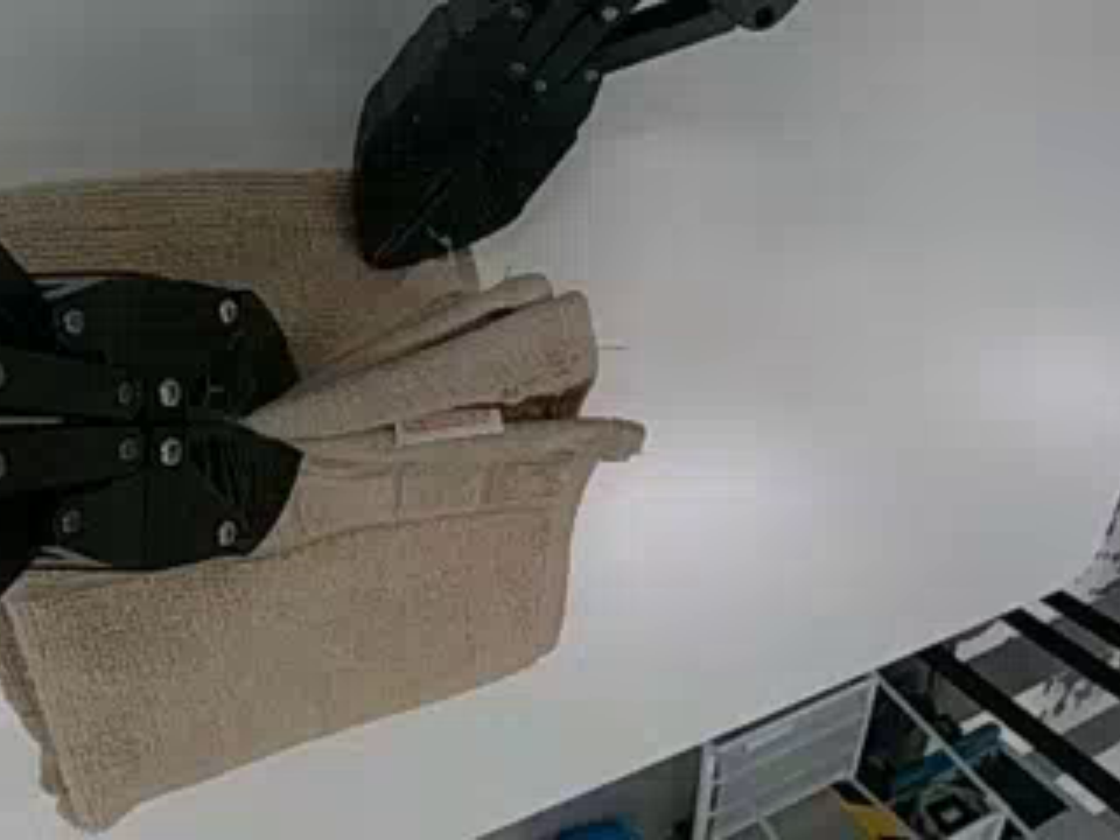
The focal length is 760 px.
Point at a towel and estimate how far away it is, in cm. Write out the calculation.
Pixel: (183, 670)
Opposite edges: (305, 175), (314, 735)
Span in the image = √((314 - 305)² + (735 - 175)²) = 560 px
Real span ≈ 21.3 cm
Distance from the camera = focal length · real span / span in the image = 760 · 21.3 / 560 = 28.9 cm
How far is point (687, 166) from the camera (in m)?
0.310
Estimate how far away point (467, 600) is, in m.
0.316
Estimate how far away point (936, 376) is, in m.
0.426
